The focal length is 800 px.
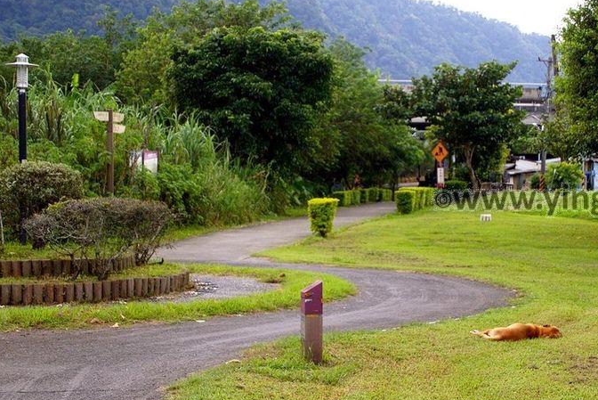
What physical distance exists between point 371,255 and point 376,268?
9.23 ft

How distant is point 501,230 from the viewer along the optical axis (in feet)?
78.4

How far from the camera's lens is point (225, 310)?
401 inches

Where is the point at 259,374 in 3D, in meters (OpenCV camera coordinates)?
(-0.32, 1.44, 6.66)

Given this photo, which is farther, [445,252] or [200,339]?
[445,252]

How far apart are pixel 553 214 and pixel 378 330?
24.9 m

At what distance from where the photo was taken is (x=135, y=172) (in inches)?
851

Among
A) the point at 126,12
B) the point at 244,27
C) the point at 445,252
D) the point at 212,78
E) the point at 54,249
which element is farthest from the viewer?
the point at 126,12

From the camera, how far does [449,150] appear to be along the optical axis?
44799mm

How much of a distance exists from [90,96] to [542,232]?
46.5 ft

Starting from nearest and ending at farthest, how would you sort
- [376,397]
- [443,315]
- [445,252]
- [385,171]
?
[376,397], [443,315], [445,252], [385,171]

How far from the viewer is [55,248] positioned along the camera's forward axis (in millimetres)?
12499

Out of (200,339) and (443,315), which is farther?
(443,315)

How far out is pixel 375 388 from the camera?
621cm

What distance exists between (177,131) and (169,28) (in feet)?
61.1

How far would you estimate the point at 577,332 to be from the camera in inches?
334

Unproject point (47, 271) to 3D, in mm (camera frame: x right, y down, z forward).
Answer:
(-3605, 1025, 11819)

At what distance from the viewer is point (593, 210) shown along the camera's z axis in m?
30.8

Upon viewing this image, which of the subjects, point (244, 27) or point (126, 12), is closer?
point (244, 27)

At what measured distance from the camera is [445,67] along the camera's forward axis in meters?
42.3

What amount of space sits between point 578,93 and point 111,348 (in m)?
16.3

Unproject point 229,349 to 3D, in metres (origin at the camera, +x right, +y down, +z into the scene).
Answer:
(-0.68, 1.46, 7.88)

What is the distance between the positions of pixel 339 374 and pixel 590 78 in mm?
15811
